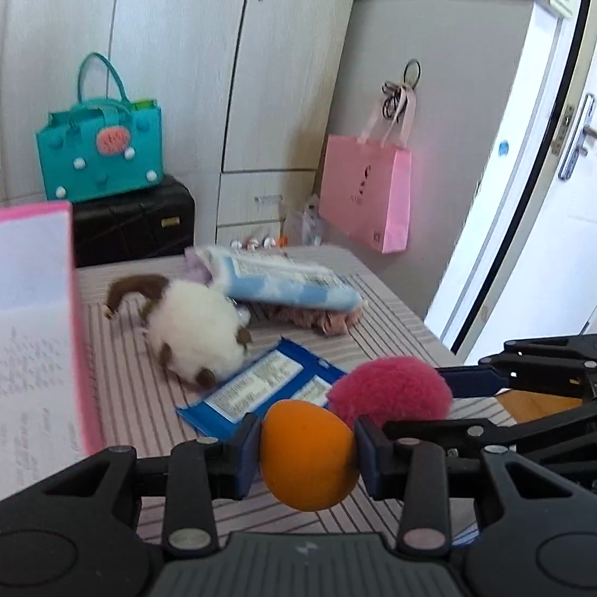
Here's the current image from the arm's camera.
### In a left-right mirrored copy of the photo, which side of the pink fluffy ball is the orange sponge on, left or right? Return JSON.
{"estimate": "right"}

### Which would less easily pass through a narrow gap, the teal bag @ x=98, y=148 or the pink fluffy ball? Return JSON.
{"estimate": "the teal bag"}

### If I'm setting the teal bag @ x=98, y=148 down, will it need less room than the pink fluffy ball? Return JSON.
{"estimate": "no"}

